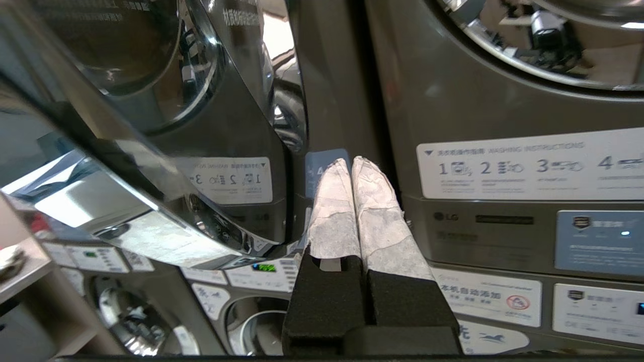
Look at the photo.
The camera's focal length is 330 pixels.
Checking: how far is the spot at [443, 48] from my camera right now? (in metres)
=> The camera is 0.420 metres from the spot at [443, 48].
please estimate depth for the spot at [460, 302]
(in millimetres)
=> 605 millimetres.
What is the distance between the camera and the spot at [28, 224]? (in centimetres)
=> 120.4 centimetres, roughly.
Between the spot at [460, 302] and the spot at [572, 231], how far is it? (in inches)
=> The distance is about 9.3 inches.
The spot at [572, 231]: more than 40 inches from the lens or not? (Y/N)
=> N
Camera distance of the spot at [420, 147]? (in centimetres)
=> Approximately 49.5 centimetres.
